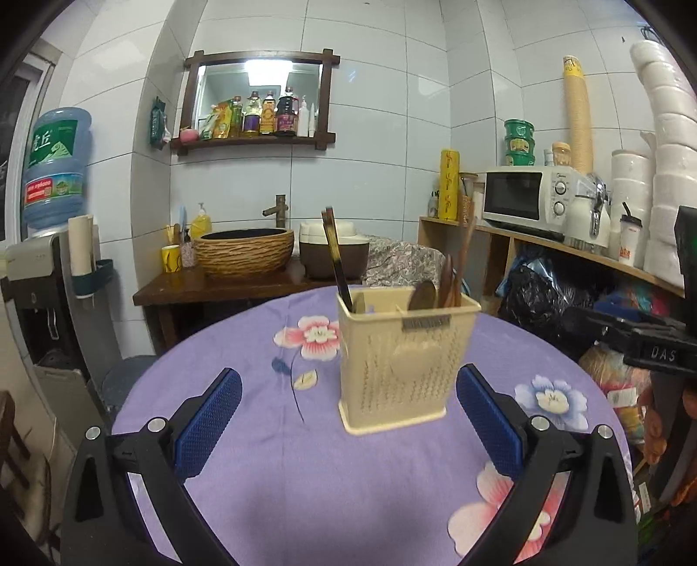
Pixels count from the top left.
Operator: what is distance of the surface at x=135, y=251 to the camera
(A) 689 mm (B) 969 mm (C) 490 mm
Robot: (A)
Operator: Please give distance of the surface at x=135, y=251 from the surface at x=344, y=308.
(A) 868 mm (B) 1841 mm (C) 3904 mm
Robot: (A)
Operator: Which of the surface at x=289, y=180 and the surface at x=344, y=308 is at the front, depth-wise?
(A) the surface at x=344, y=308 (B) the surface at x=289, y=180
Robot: (A)
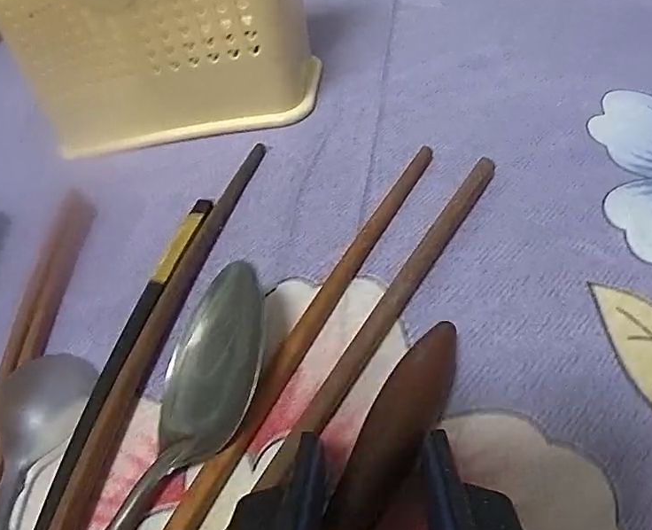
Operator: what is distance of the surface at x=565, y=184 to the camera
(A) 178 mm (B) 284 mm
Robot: (A)
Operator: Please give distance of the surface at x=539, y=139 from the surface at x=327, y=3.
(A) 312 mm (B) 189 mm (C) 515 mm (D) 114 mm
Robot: (B)
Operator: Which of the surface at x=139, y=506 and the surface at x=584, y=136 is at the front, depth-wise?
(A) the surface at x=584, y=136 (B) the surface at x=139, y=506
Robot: (B)
